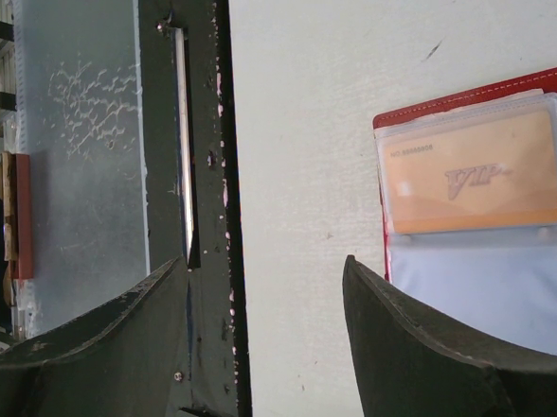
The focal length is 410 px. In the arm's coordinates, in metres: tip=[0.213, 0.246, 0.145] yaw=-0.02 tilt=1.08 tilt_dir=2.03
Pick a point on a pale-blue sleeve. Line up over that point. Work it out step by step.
Pale-blue sleeve: at (483, 285)
Going straight down, the gripper lands at: (402, 251)
Gap right in the picture ≈ 0.045 m
Gap up in the picture ≈ -0.016 m
Picture right, in the arm's axes = (cos(yaw), sin(yaw)) = (cos(-0.02), sin(-0.02)) = (1.000, -0.020)
Picture up, in the arm's axes = (-sin(yaw), cos(yaw)) = (0.020, 1.000)
Move = gap right × picture right + gap up × picture up = 0.045 × (1.000, -0.020) + (-0.016) × (0.020, 1.000) = (0.045, -0.017) m
Goal = tip + move = (0.213, 0.246) + (0.045, -0.017) = (0.258, 0.229) m
Length of the move = √(0.045² + (-0.017)²) = 0.048 m
Lined up to begin with (within 0.02 m)? 0.048 ≥ 0.02, so no
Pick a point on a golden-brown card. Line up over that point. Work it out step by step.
Golden-brown card: at (473, 170)
Going straight down, the gripper lands at: (402, 251)
Gap right in the picture ≈ 0.041 m
Gap up in the picture ≈ 0.046 m
Picture right, in the arm's axes = (cos(yaw), sin(yaw)) = (cos(-0.02), sin(-0.02)) = (1.000, -0.020)
Picture up, in the arm's axes = (-sin(yaw), cos(yaw)) = (0.020, 1.000)
Move = gap right × picture right + gap up × picture up = 0.041 × (1.000, -0.020) + 0.046 × (0.020, 1.000) = (0.042, 0.045) m
Goal = tip + move = (0.213, 0.246) + (0.042, 0.045) = (0.255, 0.291) m
Length of the move = √(0.042² + 0.045²) = 0.062 m
Lined up to begin with (within 0.02 m)? 0.062 ≥ 0.02, so no
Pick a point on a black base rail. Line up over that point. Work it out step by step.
Black base rail: at (208, 138)
Going straight down, the gripper lands at: (402, 251)
Gap right in the picture ≈ -0.183 m
Gap up in the picture ≈ 0.095 m
Picture right, in the arm's axes = (cos(yaw), sin(yaw)) = (cos(-0.02), sin(-0.02)) = (1.000, -0.020)
Picture up, in the arm's axes = (-sin(yaw), cos(yaw)) = (0.020, 1.000)
Move = gap right × picture right + gap up × picture up = -0.183 × (1.000, -0.020) + 0.095 × (0.020, 1.000) = (-0.181, 0.099) m
Goal = tip + move = (0.213, 0.246) + (-0.181, 0.099) = (0.032, 0.345) m
Length of the move = √((-0.181)² + 0.099²) = 0.206 m
Lined up to begin with (within 0.02 m)? 0.206 ≥ 0.02, so no
